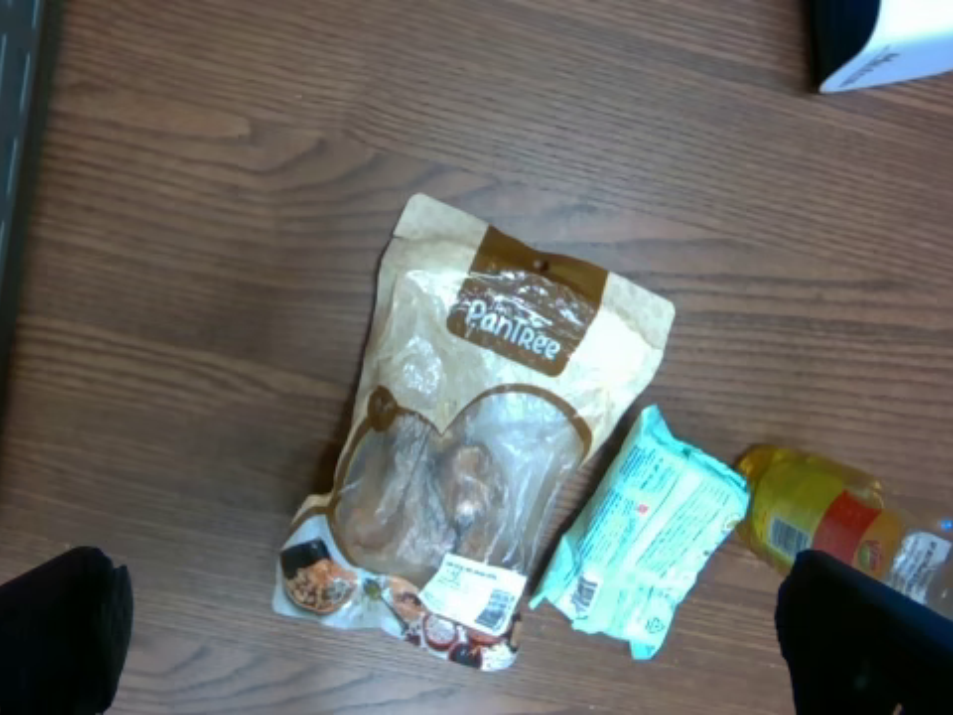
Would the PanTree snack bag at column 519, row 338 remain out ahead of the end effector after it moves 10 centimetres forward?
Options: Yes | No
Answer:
Yes
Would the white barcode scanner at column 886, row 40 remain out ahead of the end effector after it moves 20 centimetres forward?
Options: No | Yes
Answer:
Yes
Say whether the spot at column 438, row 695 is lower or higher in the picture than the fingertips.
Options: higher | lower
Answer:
lower
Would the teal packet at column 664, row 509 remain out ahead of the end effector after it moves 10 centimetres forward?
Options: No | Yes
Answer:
Yes
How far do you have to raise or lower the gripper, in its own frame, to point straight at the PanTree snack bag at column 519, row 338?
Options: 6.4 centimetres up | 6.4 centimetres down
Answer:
6.4 centimetres down
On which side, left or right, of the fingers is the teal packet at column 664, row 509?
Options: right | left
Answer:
right
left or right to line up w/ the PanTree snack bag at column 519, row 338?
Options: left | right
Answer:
right
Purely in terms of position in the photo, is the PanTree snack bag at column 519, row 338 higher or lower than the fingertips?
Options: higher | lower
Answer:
higher
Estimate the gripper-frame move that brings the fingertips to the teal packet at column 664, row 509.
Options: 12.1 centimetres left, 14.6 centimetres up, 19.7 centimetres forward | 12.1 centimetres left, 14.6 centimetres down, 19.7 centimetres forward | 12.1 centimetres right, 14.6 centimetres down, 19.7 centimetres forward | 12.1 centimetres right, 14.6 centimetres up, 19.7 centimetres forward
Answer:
12.1 centimetres right, 14.6 centimetres down, 19.7 centimetres forward
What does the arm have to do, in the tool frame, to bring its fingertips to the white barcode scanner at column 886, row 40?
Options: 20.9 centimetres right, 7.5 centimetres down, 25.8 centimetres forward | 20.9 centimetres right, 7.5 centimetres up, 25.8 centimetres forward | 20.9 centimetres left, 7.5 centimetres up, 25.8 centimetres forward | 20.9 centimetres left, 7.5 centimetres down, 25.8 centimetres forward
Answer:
20.9 centimetres right, 7.5 centimetres up, 25.8 centimetres forward
